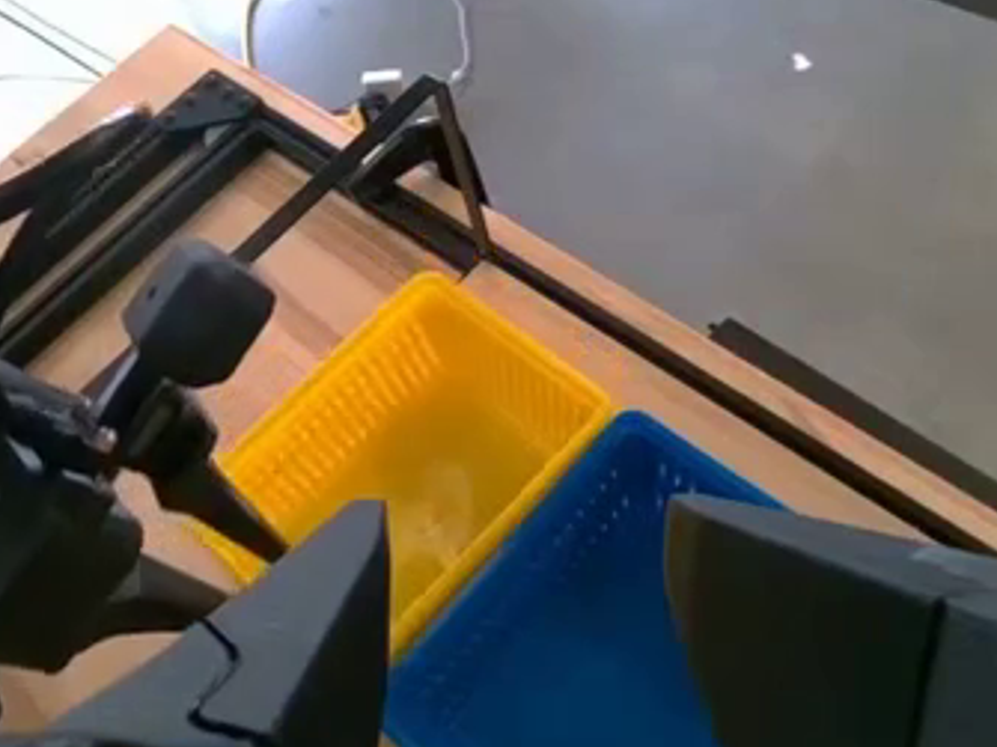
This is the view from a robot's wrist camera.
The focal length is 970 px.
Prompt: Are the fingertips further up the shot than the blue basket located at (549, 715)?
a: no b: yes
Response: b

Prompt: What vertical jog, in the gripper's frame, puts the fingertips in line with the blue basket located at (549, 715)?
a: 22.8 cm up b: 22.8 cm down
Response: b

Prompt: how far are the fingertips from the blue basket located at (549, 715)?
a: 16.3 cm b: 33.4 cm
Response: b

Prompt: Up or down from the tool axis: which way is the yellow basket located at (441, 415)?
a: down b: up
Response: a

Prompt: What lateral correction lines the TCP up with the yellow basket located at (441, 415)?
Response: 1.0 cm left.

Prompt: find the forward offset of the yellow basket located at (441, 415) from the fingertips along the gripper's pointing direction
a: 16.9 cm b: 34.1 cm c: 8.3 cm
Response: b

